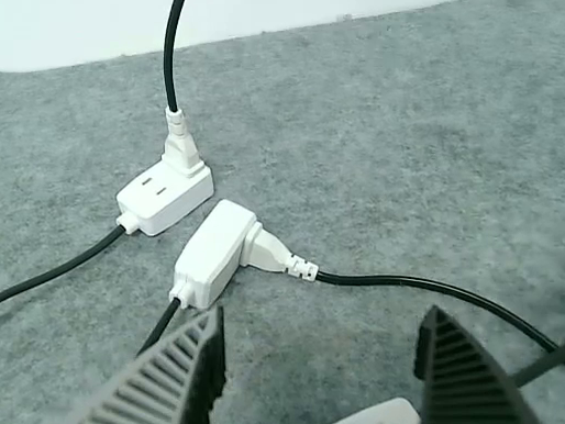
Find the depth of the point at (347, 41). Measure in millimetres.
428 mm.

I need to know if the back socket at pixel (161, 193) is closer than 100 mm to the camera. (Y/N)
N.

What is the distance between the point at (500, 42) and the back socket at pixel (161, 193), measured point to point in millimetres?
314 mm.

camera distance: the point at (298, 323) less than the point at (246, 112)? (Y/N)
Y.

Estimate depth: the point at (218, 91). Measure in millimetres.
377 mm.

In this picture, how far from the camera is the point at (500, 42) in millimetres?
417 mm.

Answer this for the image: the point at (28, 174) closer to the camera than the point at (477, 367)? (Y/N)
N.

